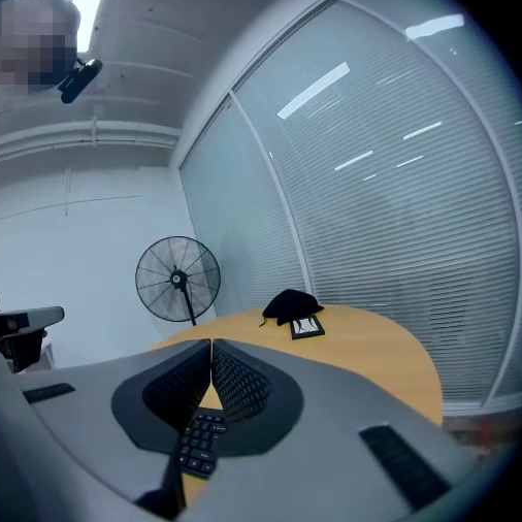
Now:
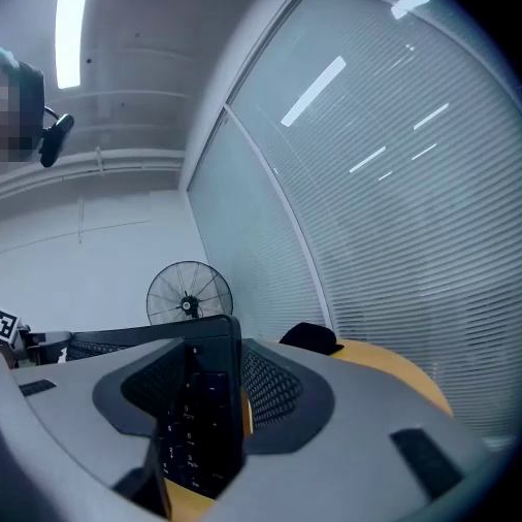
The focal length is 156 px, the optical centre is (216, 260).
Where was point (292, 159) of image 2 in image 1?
[289, 151]
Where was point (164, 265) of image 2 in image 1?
[154, 240]
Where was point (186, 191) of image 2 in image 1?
[178, 169]
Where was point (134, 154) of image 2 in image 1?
[130, 127]
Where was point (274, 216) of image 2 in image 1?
[267, 198]
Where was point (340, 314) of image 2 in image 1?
[320, 288]
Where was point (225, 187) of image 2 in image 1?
[221, 168]
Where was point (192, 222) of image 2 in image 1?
[182, 200]
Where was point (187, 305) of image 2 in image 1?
[177, 279]
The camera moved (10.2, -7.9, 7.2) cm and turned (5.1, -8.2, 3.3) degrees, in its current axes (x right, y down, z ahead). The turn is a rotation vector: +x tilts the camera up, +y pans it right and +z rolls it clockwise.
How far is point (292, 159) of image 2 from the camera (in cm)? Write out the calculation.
In image 1: (289, 151)
Lens distortion: too large to triangulate
Depth ≈ 63.4 cm
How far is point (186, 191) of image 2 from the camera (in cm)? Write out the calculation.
In image 1: (178, 169)
Lens distortion: too large to triangulate
Depth ≈ 181.8 cm
